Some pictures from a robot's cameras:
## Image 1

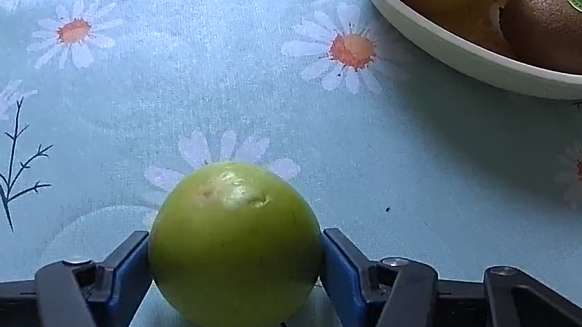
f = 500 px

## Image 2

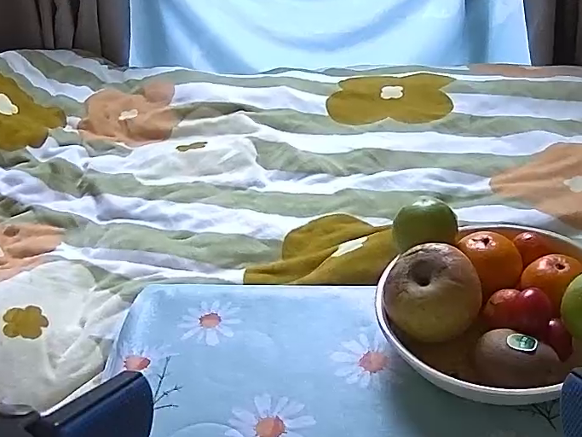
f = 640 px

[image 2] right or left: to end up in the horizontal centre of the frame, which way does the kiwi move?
left

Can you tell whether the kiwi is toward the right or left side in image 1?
right

